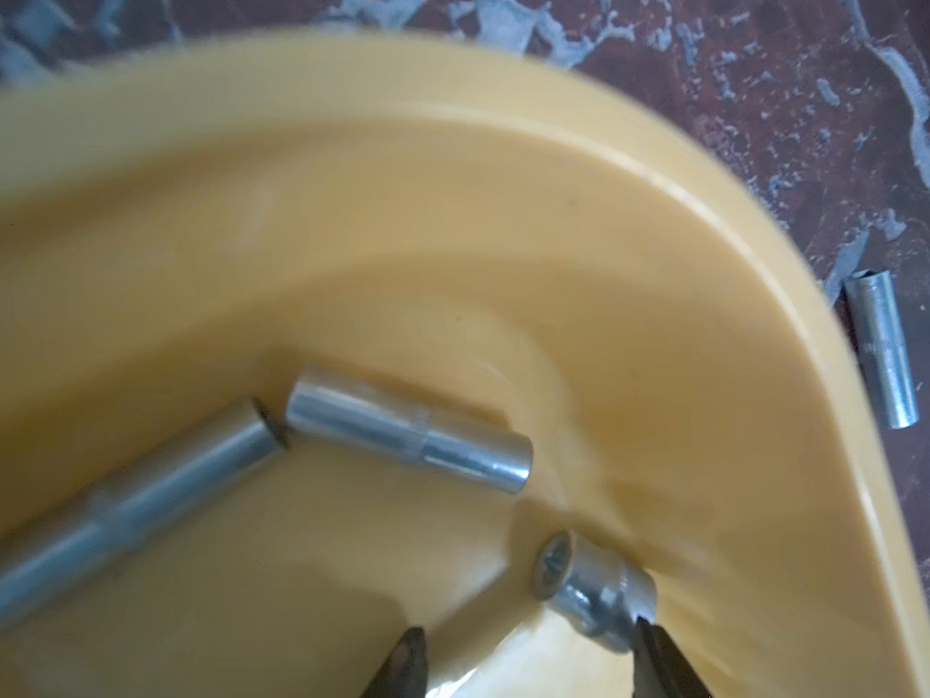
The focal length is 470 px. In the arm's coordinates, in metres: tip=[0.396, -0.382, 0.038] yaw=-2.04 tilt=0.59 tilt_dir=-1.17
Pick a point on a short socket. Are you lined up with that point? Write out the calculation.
Short socket: pixel (602, 589)
Where the gripper would land: (510, 615)
Error right in the picture ≈ 0.015 m
Error up in the picture ≈ 0.010 m
Picture right, in the arm's axes = (cos(yaw), sin(yaw)) = (cos(-2.04), sin(-2.04)) = (-0.452, -0.892)
Picture up, in the arm's axes = (-sin(yaw), cos(yaw)) = (0.892, -0.452)
Move = error right · picture right + error up · picture up = 0.015 · (-0.452, -0.892) + 0.010 · (0.892, -0.452) = (0.002, -0.018) m
Target = tip + move = (0.396, -0.382) + (0.002, -0.018) = (0.398, -0.400) m
Length of the move = √(0.002² + (-0.018)²) = 0.018 m
Lined up (within 0.02 m)? 0.018 < 0.02, so yes
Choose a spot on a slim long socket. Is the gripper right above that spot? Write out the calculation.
Slim long socket: pixel (107, 515)
Where the gripper would land: (510, 615)
Error right in the picture ≈ -0.068 m
Error up in the picture ≈ 0.033 m
Picture right, in the arm's axes = (cos(yaw), sin(yaw)) = (cos(-2.04), sin(-2.04)) = (-0.452, -0.892)
Picture up, in the arm's axes = (-sin(yaw), cos(yaw)) = (0.892, -0.452)
Move = error right · picture right + error up · picture up = -0.068 · (-0.452, -0.892) + 0.033 · (0.892, -0.452) = (0.060, 0.046) m
Target = tip + move = (0.396, -0.382) + (0.060, 0.046) = (0.456, -0.336) m
Length of the move = √(0.060² + 0.046²) = 0.076 m
Lined up (within 0.02 m)? 0.076 ≥ 0.02, so no
